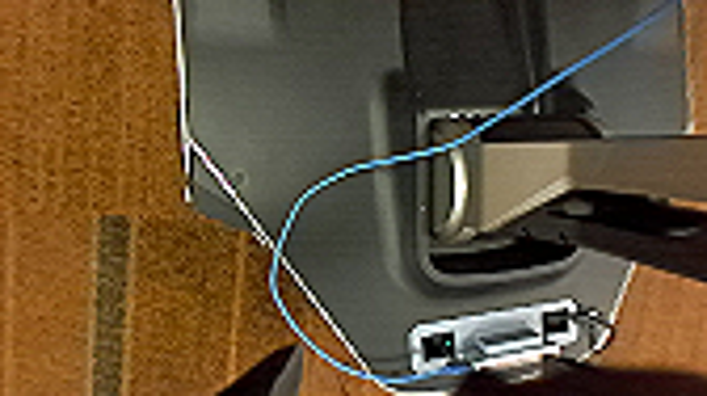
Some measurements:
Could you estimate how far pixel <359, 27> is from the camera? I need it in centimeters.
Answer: approximately 39.9 centimeters
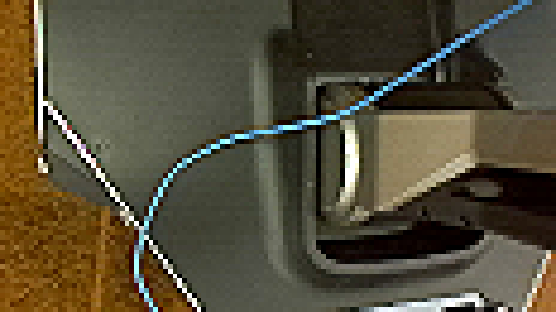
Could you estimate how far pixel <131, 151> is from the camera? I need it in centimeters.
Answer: approximately 37.1 centimeters
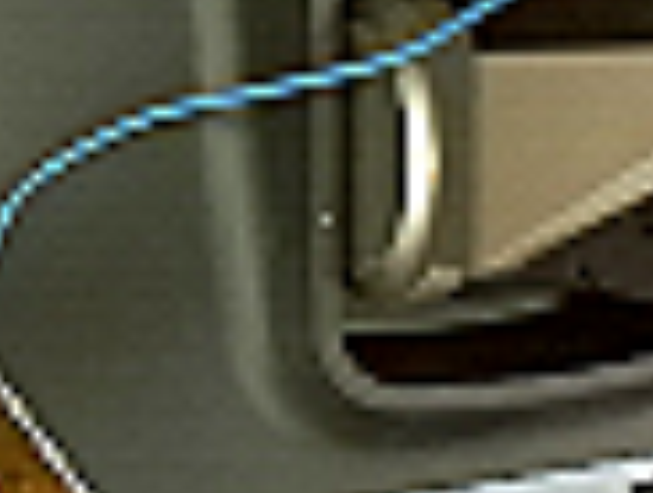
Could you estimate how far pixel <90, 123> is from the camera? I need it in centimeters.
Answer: approximately 37.6 centimeters
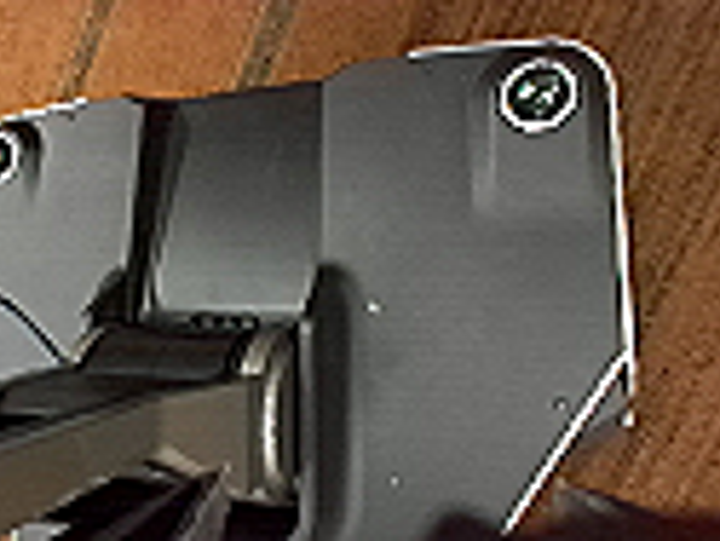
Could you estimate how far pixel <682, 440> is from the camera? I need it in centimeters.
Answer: approximately 63.1 centimeters
